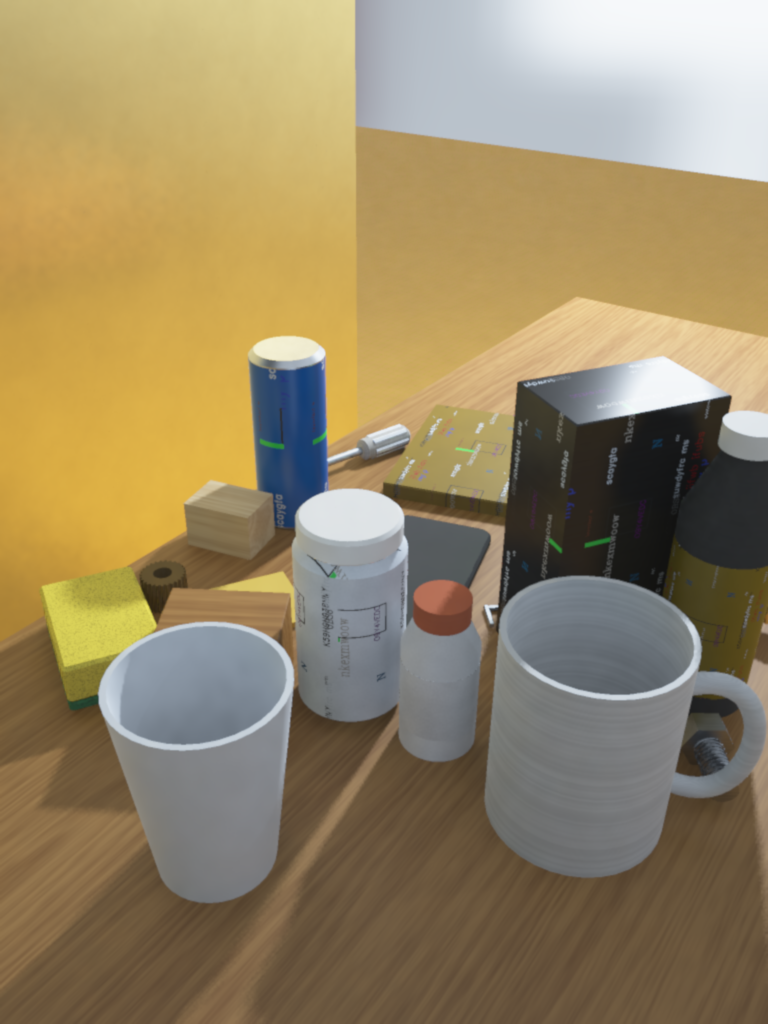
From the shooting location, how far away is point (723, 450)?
0.488 metres

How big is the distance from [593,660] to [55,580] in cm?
75.4

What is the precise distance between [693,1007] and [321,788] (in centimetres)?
20.0

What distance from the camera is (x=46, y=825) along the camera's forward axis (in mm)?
482

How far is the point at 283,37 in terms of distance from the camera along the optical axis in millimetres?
1119

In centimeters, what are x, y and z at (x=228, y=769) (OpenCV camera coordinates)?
(-6.3, 10.4, 39.2)

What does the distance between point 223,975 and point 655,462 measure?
1.066 ft

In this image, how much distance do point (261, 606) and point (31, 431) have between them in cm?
54.8

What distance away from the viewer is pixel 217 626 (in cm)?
44.5

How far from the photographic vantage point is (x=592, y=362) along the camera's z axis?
3.289ft

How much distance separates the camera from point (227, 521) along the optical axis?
0.675 meters

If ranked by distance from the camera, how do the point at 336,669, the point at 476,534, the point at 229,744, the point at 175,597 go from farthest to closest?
1. the point at 476,534
2. the point at 175,597
3. the point at 336,669
4. the point at 229,744

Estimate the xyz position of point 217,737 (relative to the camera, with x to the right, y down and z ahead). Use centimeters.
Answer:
(-8.1, 10.9, 47.1)

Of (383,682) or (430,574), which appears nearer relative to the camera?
(383,682)

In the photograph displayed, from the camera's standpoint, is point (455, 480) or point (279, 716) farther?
point (455, 480)

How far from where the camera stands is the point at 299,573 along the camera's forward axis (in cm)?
50.4

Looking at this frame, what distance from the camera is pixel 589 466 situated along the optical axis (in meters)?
0.499
